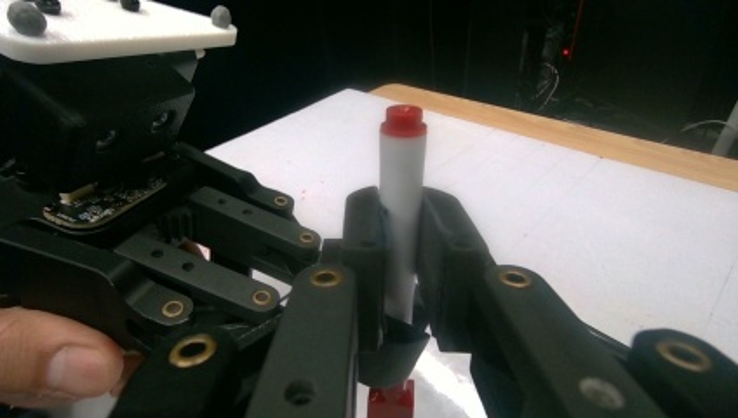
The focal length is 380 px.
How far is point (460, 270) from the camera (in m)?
0.076
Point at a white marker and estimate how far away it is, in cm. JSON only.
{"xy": [402, 131], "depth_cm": 8.7}
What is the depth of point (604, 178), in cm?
34.9
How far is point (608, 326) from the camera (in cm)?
23.0
